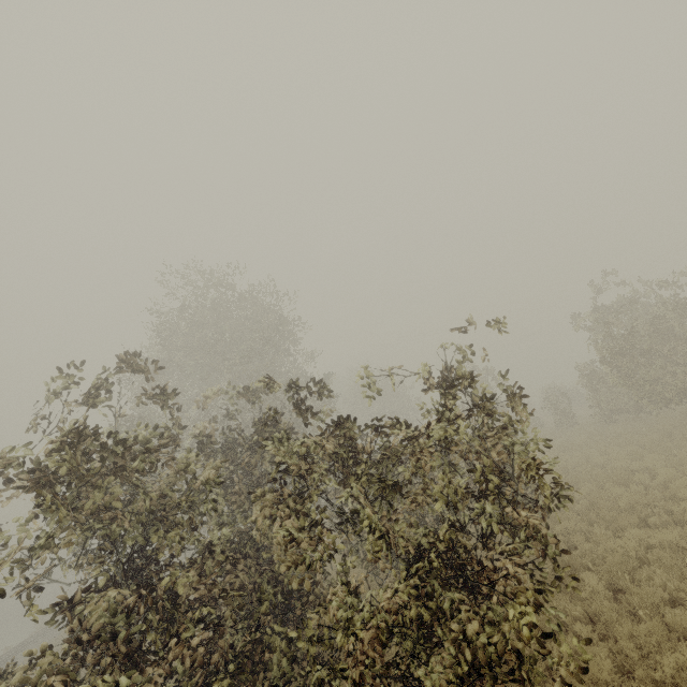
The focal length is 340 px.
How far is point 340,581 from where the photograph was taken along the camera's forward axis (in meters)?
3.75

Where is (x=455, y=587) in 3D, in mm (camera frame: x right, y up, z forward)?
(1620, -3527, 4961)

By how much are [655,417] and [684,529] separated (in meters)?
11.8

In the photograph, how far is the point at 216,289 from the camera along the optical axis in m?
20.4

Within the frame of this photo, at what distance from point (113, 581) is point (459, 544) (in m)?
5.08

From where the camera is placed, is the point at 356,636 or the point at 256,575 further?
the point at 256,575

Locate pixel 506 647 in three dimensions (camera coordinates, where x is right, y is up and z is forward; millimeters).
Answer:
(1848, -3457, 3902)

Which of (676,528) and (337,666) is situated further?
(676,528)

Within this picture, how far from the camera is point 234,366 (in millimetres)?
19047

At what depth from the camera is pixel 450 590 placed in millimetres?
4852

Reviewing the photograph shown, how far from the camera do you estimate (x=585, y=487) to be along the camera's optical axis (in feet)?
40.5

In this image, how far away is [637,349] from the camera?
16078 millimetres

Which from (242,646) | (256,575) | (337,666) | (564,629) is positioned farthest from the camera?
(256,575)

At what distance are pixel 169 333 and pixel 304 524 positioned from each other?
16.8 meters

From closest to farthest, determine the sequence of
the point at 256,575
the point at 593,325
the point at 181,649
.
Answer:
1. the point at 181,649
2. the point at 256,575
3. the point at 593,325

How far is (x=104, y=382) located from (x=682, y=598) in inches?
449

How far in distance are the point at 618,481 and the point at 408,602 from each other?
10593 millimetres

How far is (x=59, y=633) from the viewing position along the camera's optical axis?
1068 inches

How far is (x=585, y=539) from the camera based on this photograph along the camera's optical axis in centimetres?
955

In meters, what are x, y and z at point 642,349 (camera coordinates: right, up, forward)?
(13.33, -0.26, 15.32)

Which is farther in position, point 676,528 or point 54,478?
point 676,528
